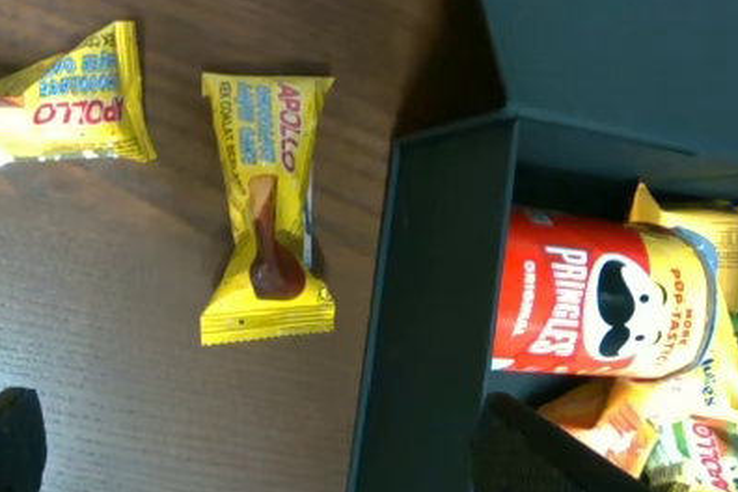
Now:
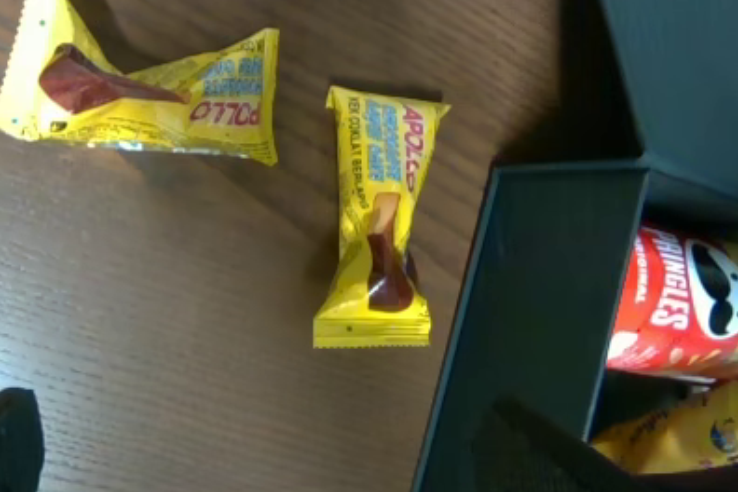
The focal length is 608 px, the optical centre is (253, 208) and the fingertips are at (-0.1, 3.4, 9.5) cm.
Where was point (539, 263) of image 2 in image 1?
[435, 234]
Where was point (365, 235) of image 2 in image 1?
[250, 222]
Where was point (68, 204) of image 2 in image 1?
out of view
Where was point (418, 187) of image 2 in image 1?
[301, 166]
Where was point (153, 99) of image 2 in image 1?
out of view
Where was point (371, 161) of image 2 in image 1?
[244, 144]
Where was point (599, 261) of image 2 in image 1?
[481, 224]
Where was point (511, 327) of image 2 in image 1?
[417, 304]
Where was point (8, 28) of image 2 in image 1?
out of view
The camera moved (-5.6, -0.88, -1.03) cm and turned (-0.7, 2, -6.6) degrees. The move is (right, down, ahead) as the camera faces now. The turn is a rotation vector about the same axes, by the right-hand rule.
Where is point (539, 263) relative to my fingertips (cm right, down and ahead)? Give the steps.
Same point in image 1: (435, 234)
Lens distortion: small
With the camera's turn undone = (435, 234) rotated by (0.7, -2, 6.6) degrees = (408, 246)
Parallax in x = 408 − 539 = -131 px
Pixels from centre = 408 − 253 = 155 px
Depth = (focal length × move right − pixels from centre × move ahead) / parallax = (608 × (-5.6) − 155 × (-1.03)) / (-131) = (-3404.8 − (-159.65)) / (-131) = -3245.15 / (-131) = 24.8 cm
Right of the camera = (x − centre x) × depth / focal length = (539 − 253) × 24.8 / 608 = 11.7 cm
Down from the camera = (y − centre y) × depth / focal length = (263 − 208) × 24.8 / 608 = 2.2 cm
From the fingertips = (right, down, depth) − fingertips = (11.7, 2.2, 24.8) − (-0.1, 3.4, 9.5) = (11.8, -1.2, 15.3) cm
Between the fingers? no
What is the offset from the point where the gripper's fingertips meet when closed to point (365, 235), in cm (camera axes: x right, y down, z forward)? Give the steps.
Same point in image 1: (250, 222)
Lens distortion: small
With the camera's turn undone = (250, 222) rotated by (0.7, -2, 6.6) degrees = (228, 213)
Parallax in x = 228 − 365 = -137 px
Pixels from centre = 228 − 253 = -25 px
Depth = (focal length × move right − pixels from centre × move ahead) / parallax = (608 × (-5.6) − (-25) × (-1.03)) / (-137) = (-3404.8 − 25.75) / (-137) = -3430.55 / (-137) = 25.0 cm
Right of the camera = (x − centre x) × depth / focal length = (365 − 253) × 25.0 / 608 = 4.6 cm
Down from the camera = (y − centre y) × depth / focal length = (235 − 208) × 25.0 / 608 = 1.1 cm
From the fingertips = (right, down, depth) − fingertips = (4.6, 1.1, 25.0) − (-0.1, 3.4, 9.5) = (4.7, -2.3, 15.5) cm
Between the fingers? no
